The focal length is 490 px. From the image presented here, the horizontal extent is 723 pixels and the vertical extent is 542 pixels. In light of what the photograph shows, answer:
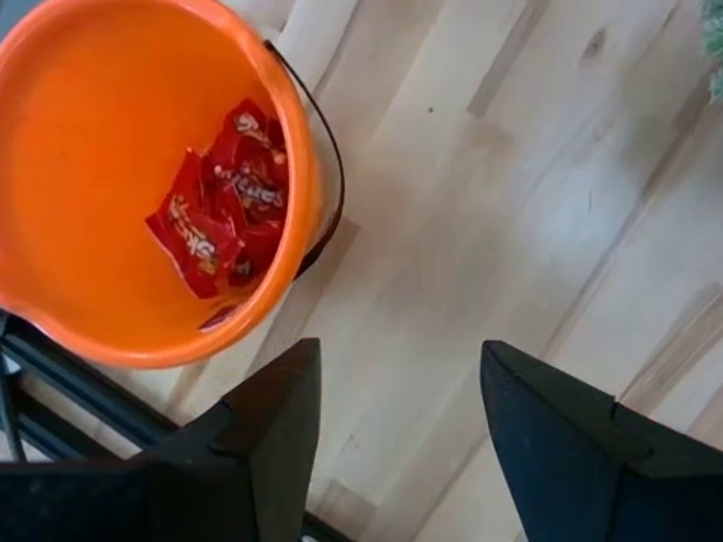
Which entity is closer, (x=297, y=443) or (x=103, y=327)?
(x=297, y=443)

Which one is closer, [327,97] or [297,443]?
[297,443]

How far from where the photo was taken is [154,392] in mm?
372

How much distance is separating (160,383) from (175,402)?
0.062 ft

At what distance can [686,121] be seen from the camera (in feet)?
0.93

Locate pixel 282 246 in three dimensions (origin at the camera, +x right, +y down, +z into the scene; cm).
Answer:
(-3.2, -1.0, 19.9)

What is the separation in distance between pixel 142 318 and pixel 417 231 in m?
0.17

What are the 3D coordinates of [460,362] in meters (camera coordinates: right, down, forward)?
(0.065, 0.061, 0.324)

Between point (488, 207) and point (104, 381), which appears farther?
point (104, 381)

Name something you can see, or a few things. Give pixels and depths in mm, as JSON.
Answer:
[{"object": "orange basket", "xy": [100, 181], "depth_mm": 283}]

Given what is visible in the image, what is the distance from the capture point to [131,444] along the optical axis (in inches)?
14.84

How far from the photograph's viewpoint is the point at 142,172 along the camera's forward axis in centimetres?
30.4

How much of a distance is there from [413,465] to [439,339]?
0.09 meters

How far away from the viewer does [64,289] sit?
0.24m

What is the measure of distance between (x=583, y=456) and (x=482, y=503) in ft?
0.99

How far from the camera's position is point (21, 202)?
239 millimetres

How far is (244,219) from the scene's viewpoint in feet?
0.98

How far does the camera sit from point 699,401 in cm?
29.7
